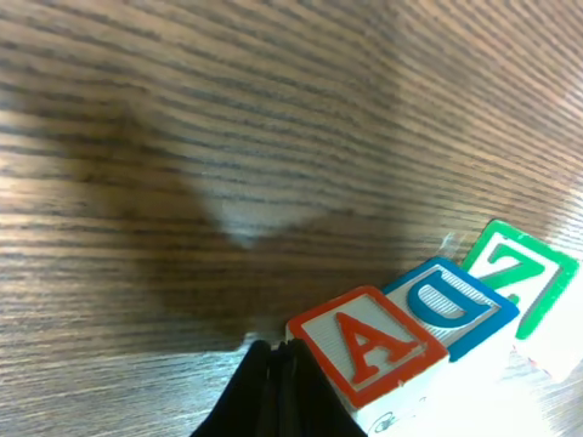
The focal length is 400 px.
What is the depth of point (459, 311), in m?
0.110
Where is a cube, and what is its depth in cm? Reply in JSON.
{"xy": [381, 358], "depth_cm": 9.2}
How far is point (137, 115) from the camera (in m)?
0.062
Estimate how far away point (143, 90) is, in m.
0.060
